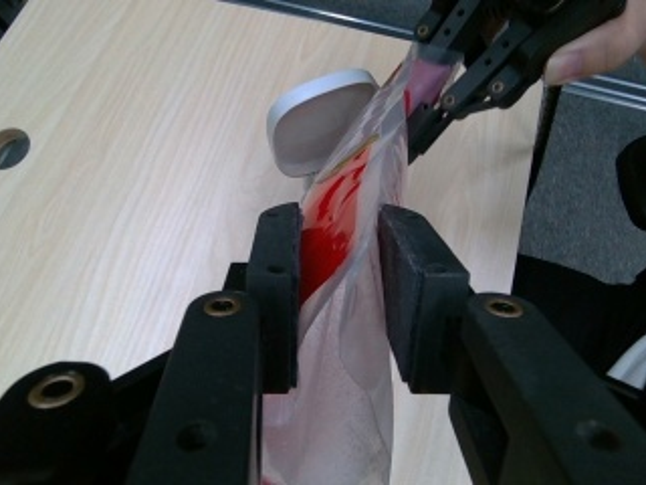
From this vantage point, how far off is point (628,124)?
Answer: 117.9cm
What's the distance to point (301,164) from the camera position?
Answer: 29.8cm
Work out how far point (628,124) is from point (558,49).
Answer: 121.3cm
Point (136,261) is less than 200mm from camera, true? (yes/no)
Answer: No
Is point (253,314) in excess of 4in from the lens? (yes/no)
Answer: No
